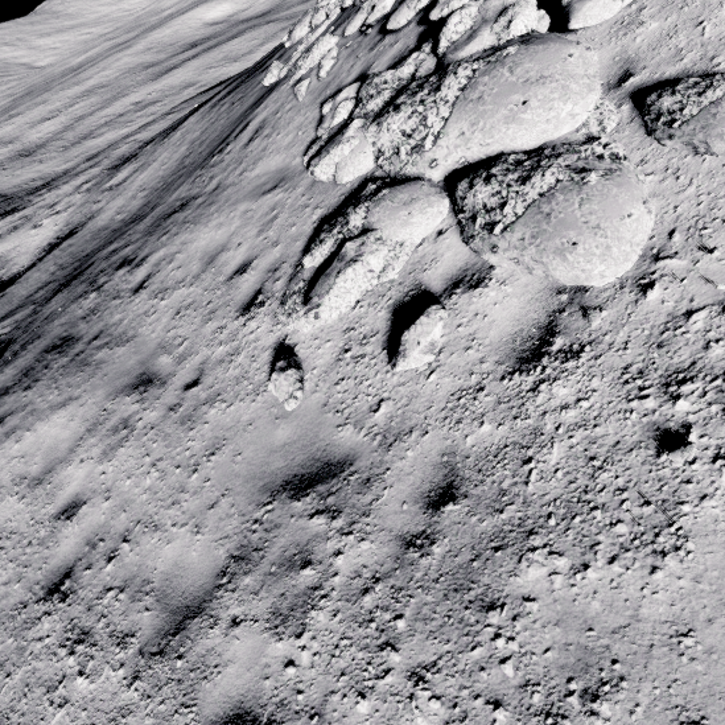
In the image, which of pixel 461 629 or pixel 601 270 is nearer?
pixel 461 629

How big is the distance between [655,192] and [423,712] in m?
4.17

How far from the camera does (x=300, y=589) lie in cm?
341

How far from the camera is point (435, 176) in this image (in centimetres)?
497

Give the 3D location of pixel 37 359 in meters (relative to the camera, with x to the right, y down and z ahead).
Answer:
(-7.09, -0.03, 9.52)

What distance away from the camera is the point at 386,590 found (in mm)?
3045

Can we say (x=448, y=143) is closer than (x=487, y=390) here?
No

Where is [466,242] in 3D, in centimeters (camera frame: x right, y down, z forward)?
(105, -119, 426)

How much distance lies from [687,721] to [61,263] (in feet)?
63.1

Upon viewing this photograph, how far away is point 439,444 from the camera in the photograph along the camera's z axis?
3495mm

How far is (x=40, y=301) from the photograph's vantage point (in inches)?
533

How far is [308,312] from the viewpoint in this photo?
485 cm

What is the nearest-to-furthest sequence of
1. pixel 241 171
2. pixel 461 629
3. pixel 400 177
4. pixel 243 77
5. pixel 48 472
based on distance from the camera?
pixel 461 629 → pixel 400 177 → pixel 48 472 → pixel 241 171 → pixel 243 77

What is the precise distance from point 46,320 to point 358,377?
1077 cm

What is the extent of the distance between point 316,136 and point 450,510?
23.5 feet

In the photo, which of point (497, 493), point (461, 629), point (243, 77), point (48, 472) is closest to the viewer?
point (461, 629)

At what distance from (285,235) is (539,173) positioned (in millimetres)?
3893

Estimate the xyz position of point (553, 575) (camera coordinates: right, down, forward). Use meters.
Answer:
(1.21, 1.34, 2.56)

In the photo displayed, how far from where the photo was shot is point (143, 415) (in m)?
6.19

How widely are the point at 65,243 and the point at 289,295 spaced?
686 inches

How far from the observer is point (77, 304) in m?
10.6

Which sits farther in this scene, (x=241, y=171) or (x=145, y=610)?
(x=241, y=171)

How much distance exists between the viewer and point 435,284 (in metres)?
4.31
